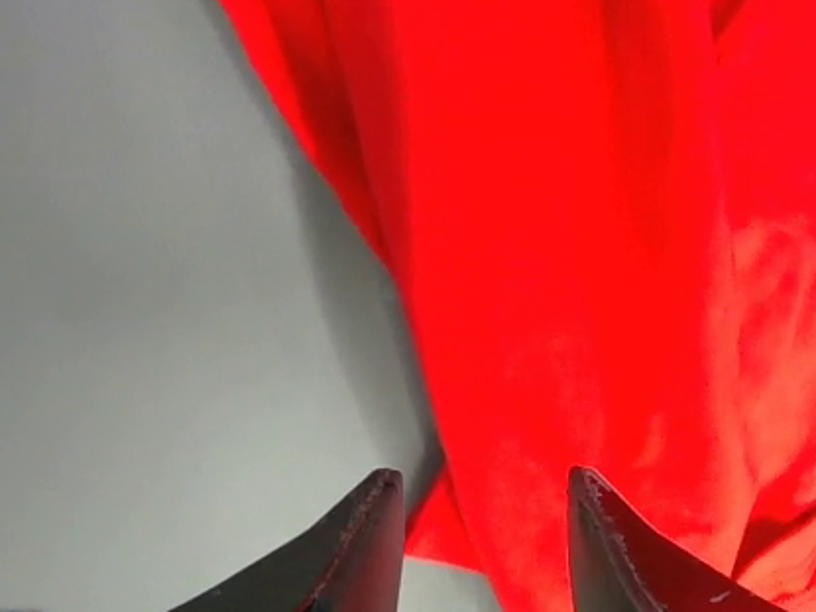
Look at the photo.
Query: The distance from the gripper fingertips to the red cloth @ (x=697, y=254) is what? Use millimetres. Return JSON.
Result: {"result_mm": 84}
